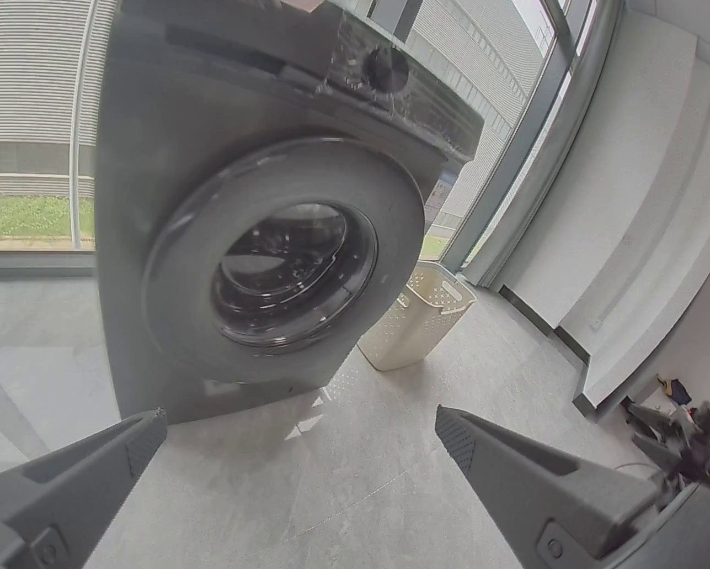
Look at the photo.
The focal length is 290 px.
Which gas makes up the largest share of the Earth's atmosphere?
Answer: Nitrogen
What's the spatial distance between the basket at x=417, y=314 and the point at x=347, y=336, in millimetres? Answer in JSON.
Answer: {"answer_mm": 321}
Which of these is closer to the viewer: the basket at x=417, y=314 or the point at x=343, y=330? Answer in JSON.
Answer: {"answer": "point at x=343, y=330"}
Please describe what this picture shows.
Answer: A dark front-loading washing machine stands in front of large windows with a pale perforated basket beside it, while two gripper fingers extend into view from the lower corners.
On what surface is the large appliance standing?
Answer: A light grey tiled floor
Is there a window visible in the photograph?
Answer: Yes, a window is visible.
